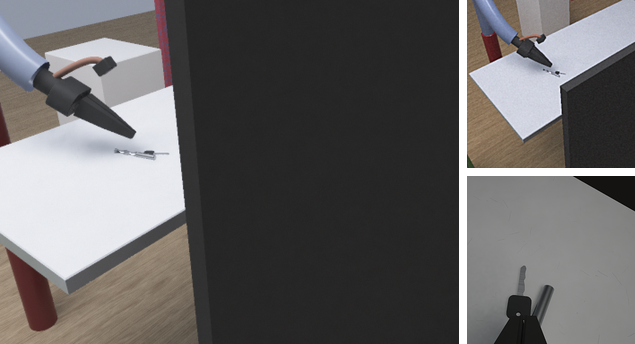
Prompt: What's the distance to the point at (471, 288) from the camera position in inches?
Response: The point at (471, 288) appears at a camera distance of 6.9 in.

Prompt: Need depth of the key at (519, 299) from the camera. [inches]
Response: The distance from the camera to the key at (519, 299) is 6.9 in.

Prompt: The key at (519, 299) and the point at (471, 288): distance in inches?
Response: In the real scene, the key at (519, 299) and the point at (471, 288) are separated by 1.8 in, point to point.

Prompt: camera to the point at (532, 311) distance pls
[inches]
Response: Relative to the camera, the point at (532, 311) sits at a depth of 6.9 in.

